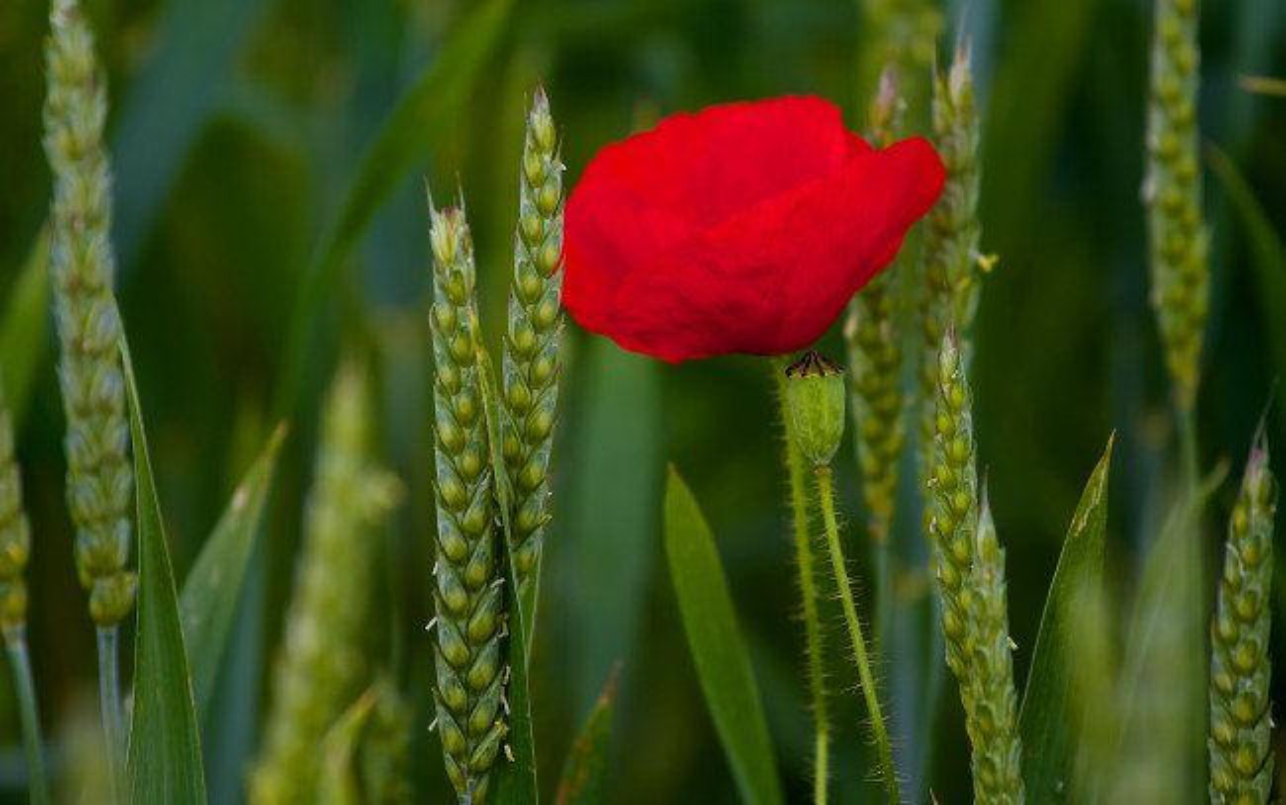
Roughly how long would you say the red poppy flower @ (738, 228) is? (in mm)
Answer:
66 millimetres.
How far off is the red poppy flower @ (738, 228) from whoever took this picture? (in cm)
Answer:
39.1 centimetres.
